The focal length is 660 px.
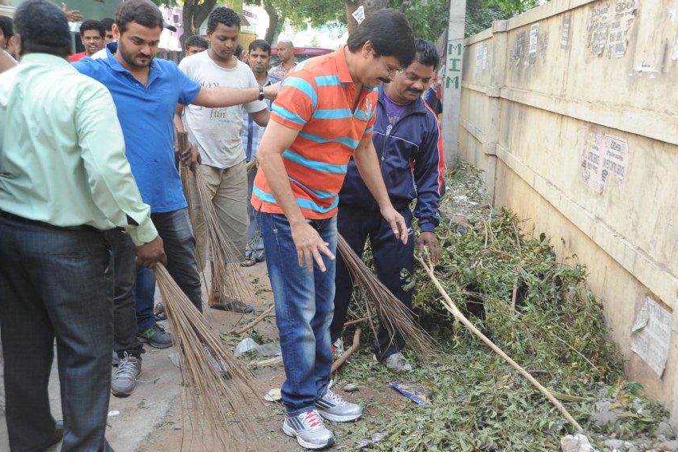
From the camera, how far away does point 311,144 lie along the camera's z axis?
9.48 feet

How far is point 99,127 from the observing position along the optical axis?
241 centimetres

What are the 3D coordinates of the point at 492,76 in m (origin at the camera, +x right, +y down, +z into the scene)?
(1.84, -1.79, 7.84)

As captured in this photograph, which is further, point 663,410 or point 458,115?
point 458,115

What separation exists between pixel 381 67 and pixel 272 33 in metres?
23.4

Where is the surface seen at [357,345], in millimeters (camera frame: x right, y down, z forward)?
(114, 737, 4043)

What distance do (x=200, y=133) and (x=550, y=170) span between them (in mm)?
2619

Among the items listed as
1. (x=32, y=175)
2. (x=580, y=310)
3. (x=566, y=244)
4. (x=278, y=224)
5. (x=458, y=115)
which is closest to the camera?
(x=32, y=175)

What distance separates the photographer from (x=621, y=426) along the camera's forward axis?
105 inches

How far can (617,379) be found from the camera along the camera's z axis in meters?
3.17

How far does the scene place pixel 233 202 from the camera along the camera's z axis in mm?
5103

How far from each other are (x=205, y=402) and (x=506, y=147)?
4867mm

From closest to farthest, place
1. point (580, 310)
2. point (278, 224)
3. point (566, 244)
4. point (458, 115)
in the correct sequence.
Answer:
point (278, 224), point (580, 310), point (566, 244), point (458, 115)

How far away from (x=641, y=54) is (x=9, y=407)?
10.9 ft

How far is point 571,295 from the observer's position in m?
3.80

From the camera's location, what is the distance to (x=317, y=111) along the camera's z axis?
2789mm

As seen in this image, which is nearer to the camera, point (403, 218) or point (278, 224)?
point (278, 224)

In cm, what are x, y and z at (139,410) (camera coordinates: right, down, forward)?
(-104, 97, 345)

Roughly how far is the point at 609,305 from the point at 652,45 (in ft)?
4.37

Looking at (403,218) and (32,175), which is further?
(403,218)

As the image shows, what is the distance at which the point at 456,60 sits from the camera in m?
9.87

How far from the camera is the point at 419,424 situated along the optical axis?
121 inches

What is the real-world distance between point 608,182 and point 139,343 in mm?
2834
